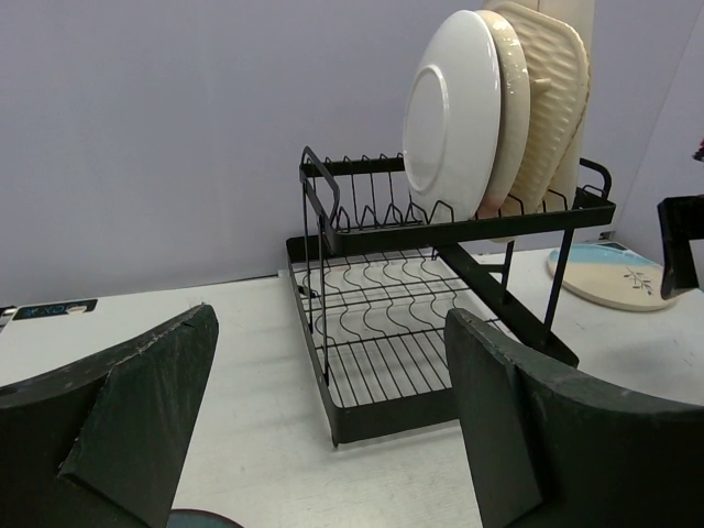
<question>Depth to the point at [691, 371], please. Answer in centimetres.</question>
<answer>55.8 cm</answer>
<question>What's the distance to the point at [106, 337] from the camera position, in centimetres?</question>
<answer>60.1 cm</answer>
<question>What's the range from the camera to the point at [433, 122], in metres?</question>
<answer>0.377 m</answer>
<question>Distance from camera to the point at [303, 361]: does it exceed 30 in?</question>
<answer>no</answer>
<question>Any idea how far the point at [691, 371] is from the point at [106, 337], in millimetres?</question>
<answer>790 mm</answer>
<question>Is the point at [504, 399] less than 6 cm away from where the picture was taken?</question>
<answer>no</answer>
